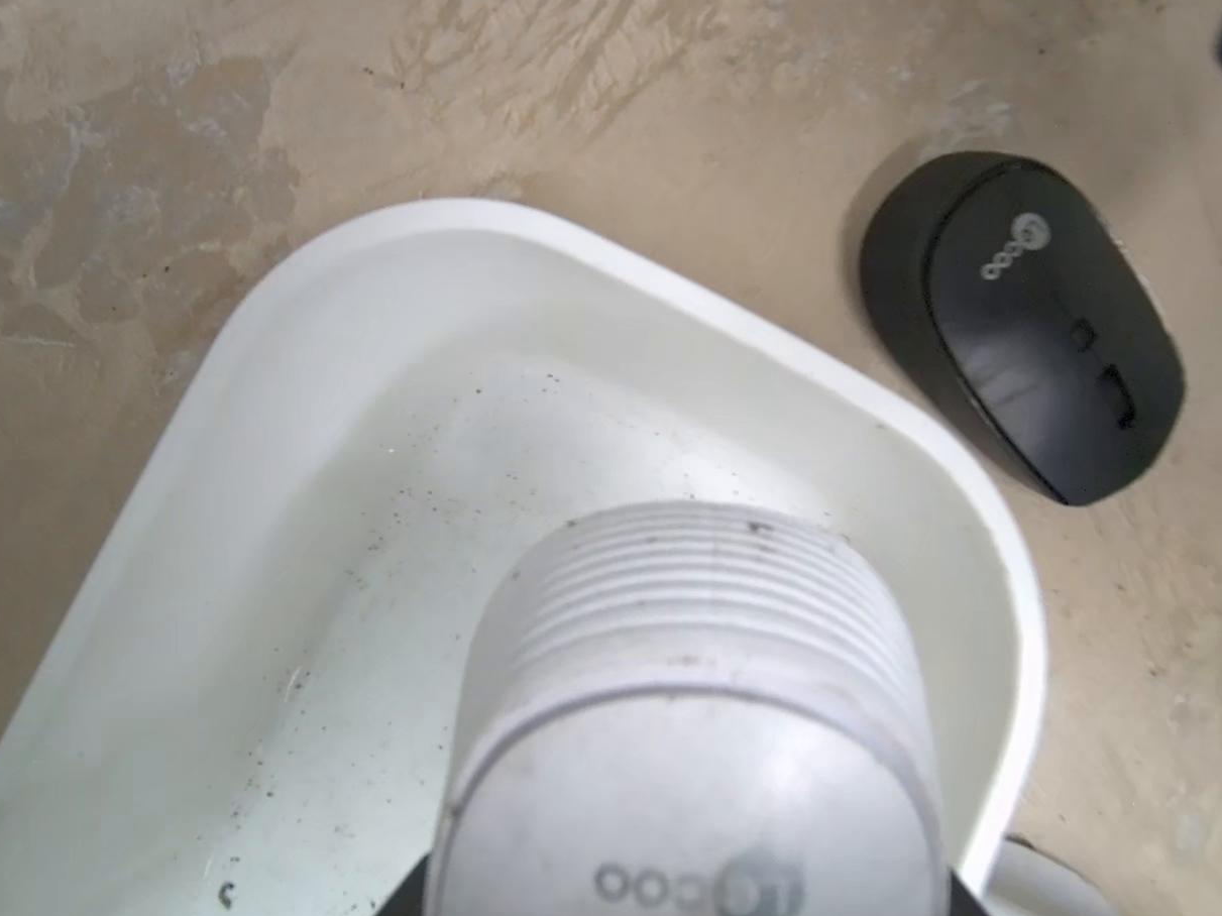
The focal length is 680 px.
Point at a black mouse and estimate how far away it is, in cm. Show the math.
Location: (1013, 317)
Edge pixels: (904, 181), (1151, 462)
Span in pixels = √((1151 − 904)² + (462 − 181)²) = 374 px
Real span ≈ 8.9 cm
Depth = focal length × real span ÷ span in pixels = 680 × 8.9 ÷ 374 = 16.2 cm
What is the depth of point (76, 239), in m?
0.17
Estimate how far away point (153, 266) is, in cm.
17.1
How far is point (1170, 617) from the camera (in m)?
0.19
